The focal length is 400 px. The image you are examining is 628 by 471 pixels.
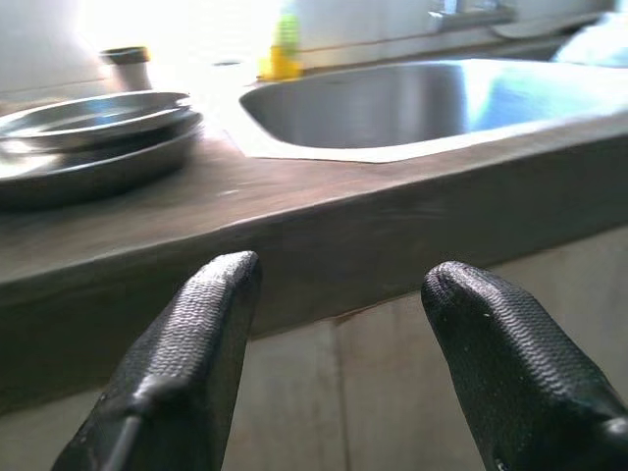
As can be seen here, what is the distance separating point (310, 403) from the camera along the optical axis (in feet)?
1.04

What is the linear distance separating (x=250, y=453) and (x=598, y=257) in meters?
0.33

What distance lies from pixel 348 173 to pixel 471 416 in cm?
18.4

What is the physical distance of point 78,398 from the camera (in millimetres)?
231

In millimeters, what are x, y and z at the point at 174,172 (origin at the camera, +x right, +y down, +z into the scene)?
(-106, -45, 287)

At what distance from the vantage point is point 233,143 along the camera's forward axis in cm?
34.4

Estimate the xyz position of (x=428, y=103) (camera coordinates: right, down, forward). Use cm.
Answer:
(19.0, -23.5, 72.1)

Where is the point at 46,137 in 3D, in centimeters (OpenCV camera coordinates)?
(-15.7, -5.5, 22.6)

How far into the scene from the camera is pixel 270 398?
11.75 inches

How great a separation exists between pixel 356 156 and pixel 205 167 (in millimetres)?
110

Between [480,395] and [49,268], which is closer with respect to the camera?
[480,395]

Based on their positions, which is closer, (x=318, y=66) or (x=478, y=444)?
(x=478, y=444)

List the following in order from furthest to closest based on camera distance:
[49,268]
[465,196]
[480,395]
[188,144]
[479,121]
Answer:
[479,121] > [188,144] > [465,196] > [49,268] > [480,395]

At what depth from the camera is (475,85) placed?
67.2 cm

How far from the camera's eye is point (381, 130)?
2.452ft

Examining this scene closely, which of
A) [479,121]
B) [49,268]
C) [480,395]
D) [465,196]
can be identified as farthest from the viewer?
[479,121]

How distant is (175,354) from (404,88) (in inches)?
29.10

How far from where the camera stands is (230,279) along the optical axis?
0.08 metres

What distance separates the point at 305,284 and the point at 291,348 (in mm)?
73

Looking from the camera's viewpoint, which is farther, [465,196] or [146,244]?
[465,196]

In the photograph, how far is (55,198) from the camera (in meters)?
0.24

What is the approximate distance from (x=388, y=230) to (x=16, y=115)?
11.69 inches

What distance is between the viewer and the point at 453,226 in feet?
0.82
